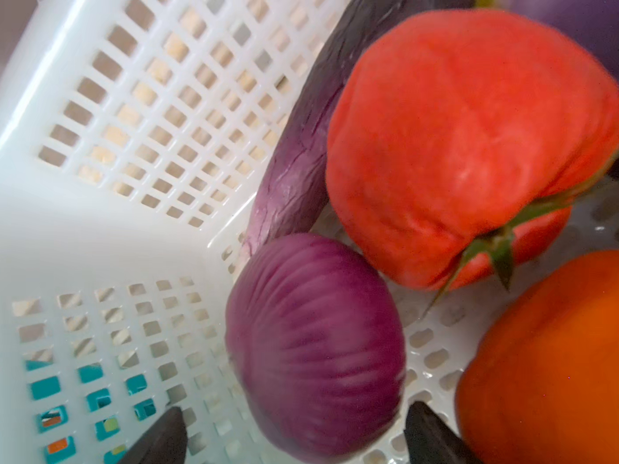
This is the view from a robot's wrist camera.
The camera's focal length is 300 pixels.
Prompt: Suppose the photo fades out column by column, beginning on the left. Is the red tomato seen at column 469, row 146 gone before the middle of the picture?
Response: no

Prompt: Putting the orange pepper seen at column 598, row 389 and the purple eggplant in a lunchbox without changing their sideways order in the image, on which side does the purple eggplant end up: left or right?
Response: left

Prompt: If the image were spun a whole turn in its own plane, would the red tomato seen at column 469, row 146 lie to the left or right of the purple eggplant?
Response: right

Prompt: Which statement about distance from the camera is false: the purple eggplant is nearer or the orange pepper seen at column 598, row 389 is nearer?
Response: the purple eggplant is nearer

